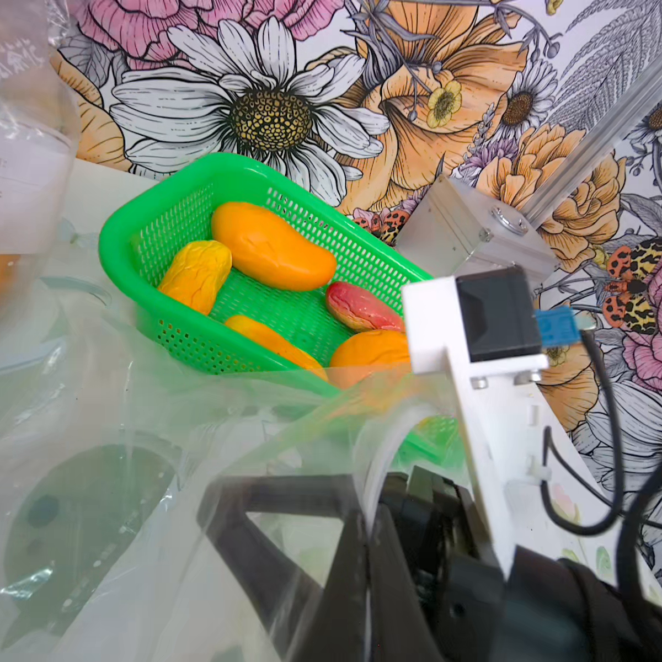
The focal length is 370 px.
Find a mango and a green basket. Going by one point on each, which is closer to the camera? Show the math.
Mango: at (275, 254), depth ≈ 43.2 cm
Green basket: at (164, 219), depth ≈ 34.5 cm
Depths: 34.5 < 43.2
Answer: green basket
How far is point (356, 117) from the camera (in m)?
0.52
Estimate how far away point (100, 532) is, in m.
0.24
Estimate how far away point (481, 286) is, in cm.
13.4
